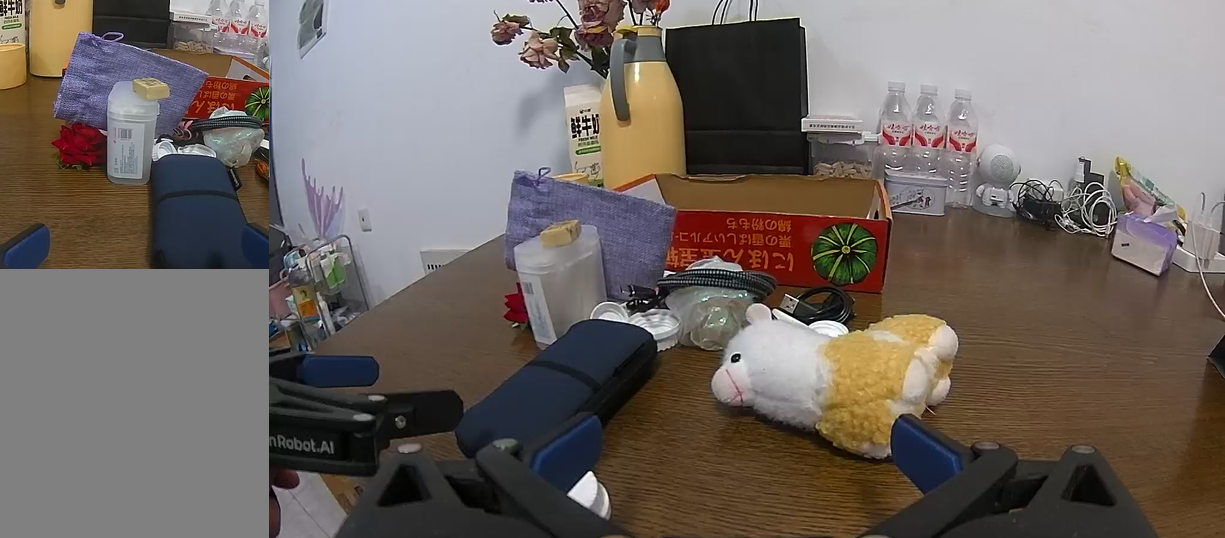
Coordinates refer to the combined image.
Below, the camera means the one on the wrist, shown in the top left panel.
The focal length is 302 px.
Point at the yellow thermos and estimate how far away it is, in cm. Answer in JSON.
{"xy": [61, 15], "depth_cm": 53.9}
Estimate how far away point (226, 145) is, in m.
0.30
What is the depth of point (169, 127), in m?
0.34
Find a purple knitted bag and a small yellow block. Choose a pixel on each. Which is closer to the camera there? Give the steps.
Purple knitted bag: pixel (101, 73), depth ~ 27.9 cm
Small yellow block: pixel (151, 89), depth ~ 24.3 cm
Compare the depths: 24.3 < 27.9
Closer to the camera: small yellow block
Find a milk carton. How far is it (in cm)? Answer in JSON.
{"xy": [7, 11], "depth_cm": 59.0}
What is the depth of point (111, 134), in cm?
25.6
